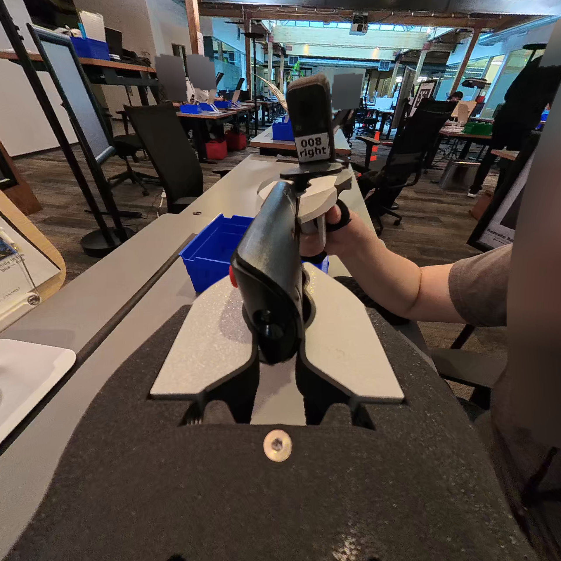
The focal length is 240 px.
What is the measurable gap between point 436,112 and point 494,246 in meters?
1.548

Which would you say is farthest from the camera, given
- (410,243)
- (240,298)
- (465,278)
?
(410,243)

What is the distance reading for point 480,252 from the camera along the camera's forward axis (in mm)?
2212

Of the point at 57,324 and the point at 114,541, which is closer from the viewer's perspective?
the point at 114,541

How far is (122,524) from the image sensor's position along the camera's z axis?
0.039 m

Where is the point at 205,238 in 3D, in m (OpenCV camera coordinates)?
(-0.174, -0.097, 0.547)

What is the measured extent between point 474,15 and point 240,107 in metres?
4.955

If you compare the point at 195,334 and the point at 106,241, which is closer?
the point at 195,334

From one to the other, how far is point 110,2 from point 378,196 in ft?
23.411

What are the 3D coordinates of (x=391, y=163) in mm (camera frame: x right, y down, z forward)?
(854, -901, 1812)

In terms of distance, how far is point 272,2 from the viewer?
173.19 inches

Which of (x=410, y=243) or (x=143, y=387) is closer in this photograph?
(x=143, y=387)

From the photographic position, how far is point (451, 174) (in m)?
3.568

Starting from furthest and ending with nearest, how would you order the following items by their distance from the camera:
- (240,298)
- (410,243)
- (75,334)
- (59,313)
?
(410,243)
(59,313)
(75,334)
(240,298)

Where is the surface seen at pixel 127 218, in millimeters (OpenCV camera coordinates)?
(-1509, -613, 2322)

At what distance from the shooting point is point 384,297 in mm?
435

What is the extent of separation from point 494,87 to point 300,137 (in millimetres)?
7614

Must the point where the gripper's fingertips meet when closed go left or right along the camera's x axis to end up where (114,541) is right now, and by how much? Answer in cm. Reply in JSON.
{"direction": "left", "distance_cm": 2.5}

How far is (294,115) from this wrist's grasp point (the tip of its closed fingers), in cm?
20.5

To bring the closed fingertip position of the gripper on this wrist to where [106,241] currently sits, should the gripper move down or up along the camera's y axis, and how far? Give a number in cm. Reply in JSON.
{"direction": "up", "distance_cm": 30.0}

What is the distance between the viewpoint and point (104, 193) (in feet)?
2.864

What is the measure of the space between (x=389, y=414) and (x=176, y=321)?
0.073 meters

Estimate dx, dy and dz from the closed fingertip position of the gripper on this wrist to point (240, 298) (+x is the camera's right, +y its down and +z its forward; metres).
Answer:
(-0.016, 0.015, -0.046)

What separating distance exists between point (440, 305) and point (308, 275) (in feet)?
1.253

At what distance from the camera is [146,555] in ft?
0.119

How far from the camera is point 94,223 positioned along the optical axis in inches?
87.91

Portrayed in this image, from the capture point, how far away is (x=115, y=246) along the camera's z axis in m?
1.814
